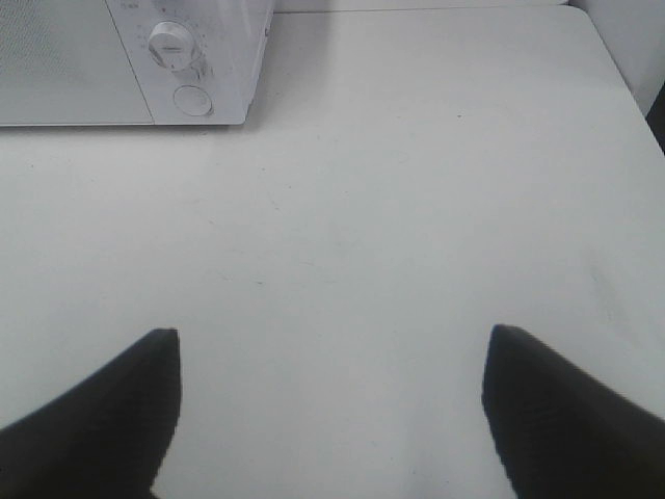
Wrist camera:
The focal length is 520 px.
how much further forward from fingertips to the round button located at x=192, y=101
41.4 cm.

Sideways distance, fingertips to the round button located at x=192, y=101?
Left by 12.6 cm.

